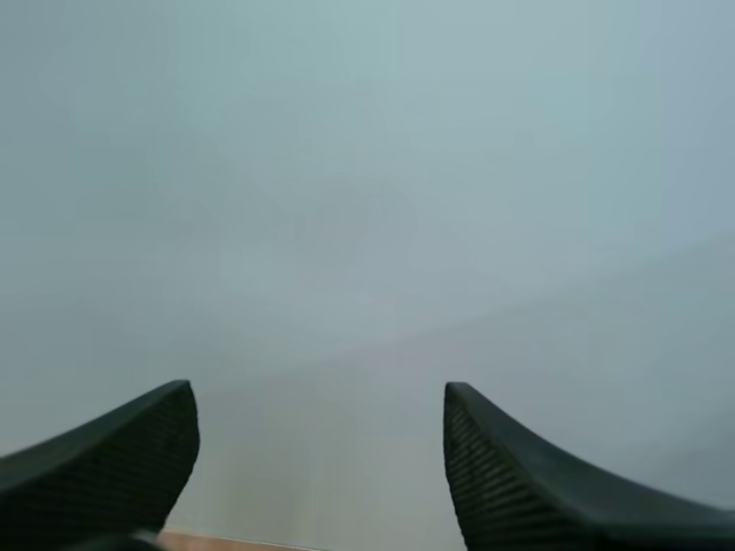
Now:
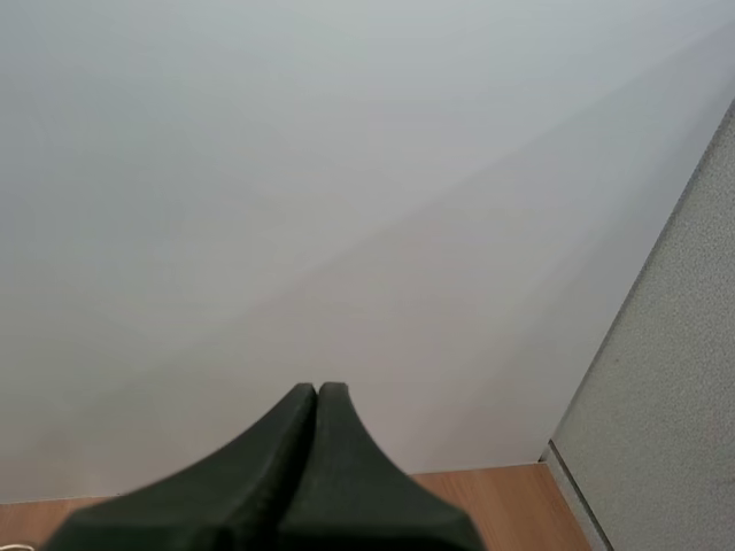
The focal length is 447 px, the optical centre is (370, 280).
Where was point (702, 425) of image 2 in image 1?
out of view
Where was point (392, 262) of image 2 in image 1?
[541, 340]
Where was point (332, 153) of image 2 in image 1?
[514, 178]
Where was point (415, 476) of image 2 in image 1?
out of view
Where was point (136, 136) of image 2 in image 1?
[232, 101]
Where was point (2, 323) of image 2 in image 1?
[9, 320]
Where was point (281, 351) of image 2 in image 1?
[356, 420]
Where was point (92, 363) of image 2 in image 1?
[113, 387]
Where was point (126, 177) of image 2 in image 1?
[206, 160]
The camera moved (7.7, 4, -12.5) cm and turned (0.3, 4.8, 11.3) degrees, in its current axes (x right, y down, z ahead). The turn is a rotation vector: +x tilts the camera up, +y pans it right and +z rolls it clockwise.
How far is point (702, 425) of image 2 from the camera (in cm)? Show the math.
Same point in image 1: out of view, so can't triangulate
Estimated depth: about 43.9 cm
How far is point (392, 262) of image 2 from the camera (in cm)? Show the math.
Same point in image 1: (541, 340)
Lens distortion: small
Without the rotation = (541, 340) rotated by (-0.3, -4.8, -11.3) degrees = (508, 311)
Parallax in x = 508 - 392 = 116 px
Pixels from centre = 508 - 370 = 138 px
Depth = (focal length * move right - pixels from centre * move ahead) / parallax = (447 * 7.7 - 138 * (-12.5)) / 116 = (3441.9 - (-1725)) / 116 = 5166.9 / 116 = 44.5 cm
